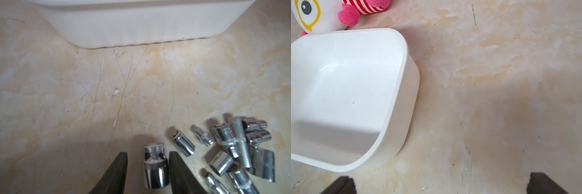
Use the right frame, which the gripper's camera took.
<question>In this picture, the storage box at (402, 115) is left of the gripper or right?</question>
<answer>Left</answer>
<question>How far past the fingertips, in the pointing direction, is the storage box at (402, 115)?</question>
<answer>Roughly 115 mm</answer>
